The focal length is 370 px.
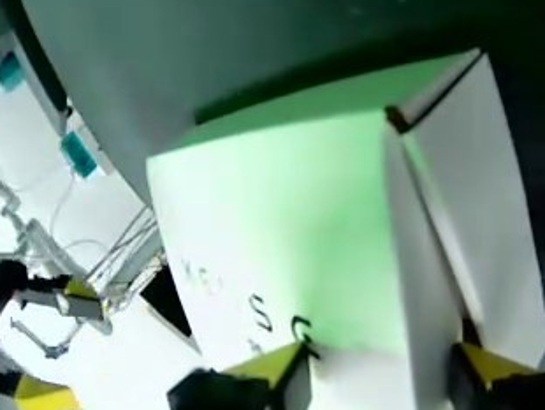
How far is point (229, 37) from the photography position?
5.63 inches

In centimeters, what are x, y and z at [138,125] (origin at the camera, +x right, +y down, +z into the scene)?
(-13.8, -7.6, 34.8)

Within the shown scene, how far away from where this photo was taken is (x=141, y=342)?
2.961 metres

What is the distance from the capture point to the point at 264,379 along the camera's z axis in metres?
0.086

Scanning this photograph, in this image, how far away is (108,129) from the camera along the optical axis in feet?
1.632

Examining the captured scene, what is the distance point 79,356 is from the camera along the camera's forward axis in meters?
2.668

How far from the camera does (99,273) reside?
1.953 meters

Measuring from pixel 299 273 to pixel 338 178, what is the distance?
37 mm

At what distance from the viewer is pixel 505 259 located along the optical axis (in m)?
0.088

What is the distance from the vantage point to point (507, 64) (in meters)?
0.069

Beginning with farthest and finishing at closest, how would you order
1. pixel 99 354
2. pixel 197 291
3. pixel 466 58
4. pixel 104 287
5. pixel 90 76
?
pixel 99 354, pixel 104 287, pixel 90 76, pixel 197 291, pixel 466 58

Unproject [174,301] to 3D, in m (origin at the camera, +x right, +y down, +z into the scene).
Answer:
(-0.554, 0.514, 1.931)

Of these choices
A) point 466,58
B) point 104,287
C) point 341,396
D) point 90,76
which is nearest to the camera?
point 466,58

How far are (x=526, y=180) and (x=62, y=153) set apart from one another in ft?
9.394

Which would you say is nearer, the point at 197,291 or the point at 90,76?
the point at 197,291

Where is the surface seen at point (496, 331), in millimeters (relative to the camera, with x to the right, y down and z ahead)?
(66, 40, 92)

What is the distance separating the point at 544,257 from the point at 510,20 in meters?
0.083

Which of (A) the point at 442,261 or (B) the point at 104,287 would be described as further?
(B) the point at 104,287

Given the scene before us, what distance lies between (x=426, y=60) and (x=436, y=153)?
33mm

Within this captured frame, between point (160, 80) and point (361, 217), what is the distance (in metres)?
0.196

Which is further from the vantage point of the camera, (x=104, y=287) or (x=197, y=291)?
(x=104, y=287)

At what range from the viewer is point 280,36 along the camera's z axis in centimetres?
12.1

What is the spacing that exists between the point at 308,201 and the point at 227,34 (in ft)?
0.302
